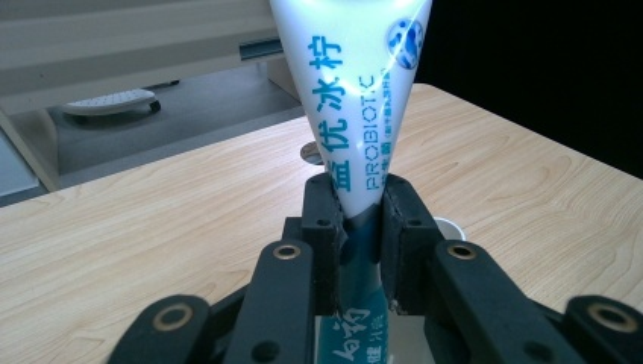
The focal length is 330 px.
<question>Pick the farther one: point (15,275) or point (443,264).</question>
<answer>point (15,275)</answer>
<question>For point (569,237) and point (614,296), how much farther from the camera is the first in centimeters? Just the number.</question>
<answer>4.2</answer>
<question>Find out if point (43,281) is farther than 60 cm from the camera</question>
<answer>no</answer>
